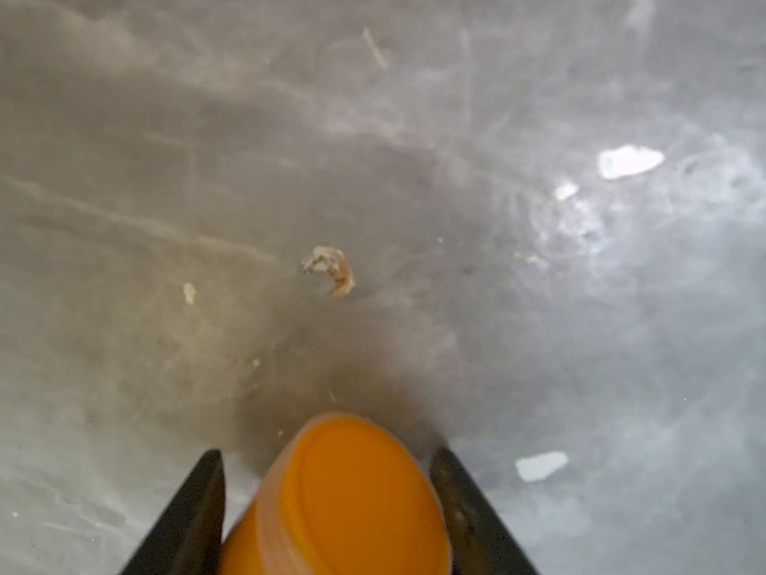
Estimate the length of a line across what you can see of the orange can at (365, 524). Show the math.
Actual size ~ 3.6 cm
Endpoints: (237, 524), (443, 524)
Apparent size = 443 - 237 = 206 px
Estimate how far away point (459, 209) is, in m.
0.074
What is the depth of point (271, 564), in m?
0.069
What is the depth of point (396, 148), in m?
0.072
